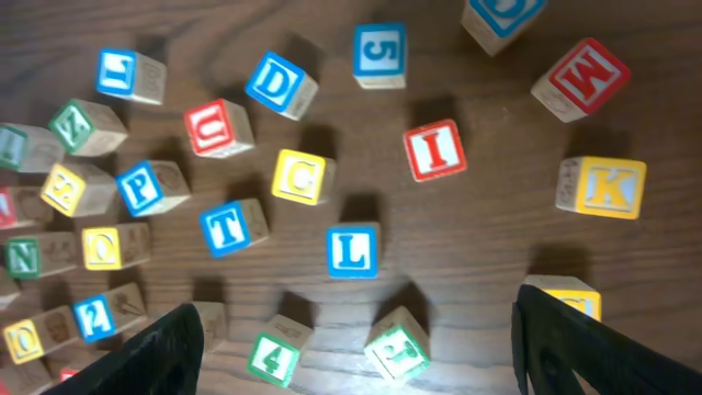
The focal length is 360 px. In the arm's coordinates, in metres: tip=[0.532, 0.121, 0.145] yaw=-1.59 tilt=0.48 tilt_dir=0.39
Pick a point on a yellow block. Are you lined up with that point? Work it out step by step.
Yellow block: pixel (301, 168)
Where the gripper would land: (392, 250)
Error right in the image ≈ -0.054 m
Error up in the image ≈ 0.053 m
Image right, in the arm's axes = (cos(yaw), sin(yaw)) = (cos(-1.59), sin(-1.59)) = (-0.019, -1.000)
Image up, in the arm's axes = (-sin(yaw), cos(yaw)) = (1.000, -0.019)
Move = error right × image right + error up × image up = -0.054 × (-0.019, -1.000) + 0.053 × (1.000, -0.019) = (0.054, 0.053) m
New position = tip + move = (0.532, 0.121) + (0.054, 0.053) = (0.586, 0.174) m
Length of the move = √(0.054² + 0.053²) = 0.076 m
Lined up (within 0.02 m)? 0.076 ≥ 0.02, so no
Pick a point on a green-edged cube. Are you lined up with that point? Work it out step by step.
Green-edged cube: pixel (396, 349)
Where the gripper would land: (392, 250)
Error right in the image ≈ 0.005 m
Error up in the image ≈ -0.055 m
Image right, in the arm's axes = (cos(yaw), sin(yaw)) = (cos(-1.59), sin(-1.59)) = (-0.019, -1.000)
Image up, in the arm's axes = (-sin(yaw), cos(yaw)) = (1.000, -0.019)
Move = error right × image right + error up × image up = 0.005 × (-0.019, -1.000) + (-0.055) × (1.000, -0.019) = (-0.055, -0.004) m
New position = tip + move = (0.532, 0.121) + (-0.055, -0.004) = (0.477, 0.117) m
Length of the move = √((-0.055)² + (-0.004)²) = 0.055 m
Lined up (within 0.02 m)? 0.055 ≥ 0.02, so no
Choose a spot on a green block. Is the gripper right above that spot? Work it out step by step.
Green block: pixel (23, 256)
Where the gripper would land: (392, 250)
Error right in the image ≈ -0.274 m
Error up in the image ≈ -0.011 m
Image right, in the arm's axes = (cos(yaw), sin(yaw)) = (cos(-1.59), sin(-1.59)) = (-0.019, -1.000)
Image up, in the arm's axes = (-sin(yaw), cos(yaw)) = (1.000, -0.019)
Move = error right × image right + error up × image up = -0.274 × (-0.019, -1.000) + (-0.011) × (1.000, -0.019) = (-0.006, 0.274) m
New position = tip + move = (0.532, 0.121) + (-0.006, 0.274) = (0.526, 0.395) m
Length of the move = √((-0.006)² + 0.274²) = 0.274 m
Lined up (within 0.02 m)? 0.274 ≥ 0.02, so no
